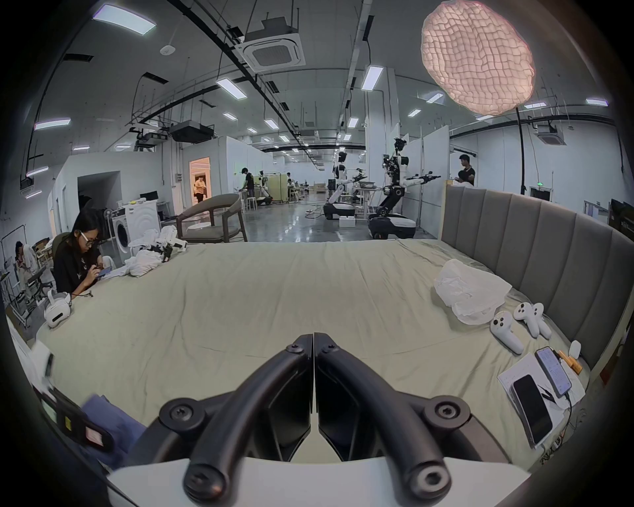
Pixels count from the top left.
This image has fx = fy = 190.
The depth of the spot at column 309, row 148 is 6.84 m.
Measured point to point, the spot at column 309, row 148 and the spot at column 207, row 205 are 6.43 m apart.
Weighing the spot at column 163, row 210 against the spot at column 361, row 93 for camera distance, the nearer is the spot at column 361, row 93.
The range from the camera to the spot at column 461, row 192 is 0.77 m.
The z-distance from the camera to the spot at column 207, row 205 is 1.69 m.
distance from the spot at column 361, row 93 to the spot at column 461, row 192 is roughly 6.43 m
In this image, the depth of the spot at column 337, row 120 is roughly 6.58 m.
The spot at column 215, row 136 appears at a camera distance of 5.71 m.
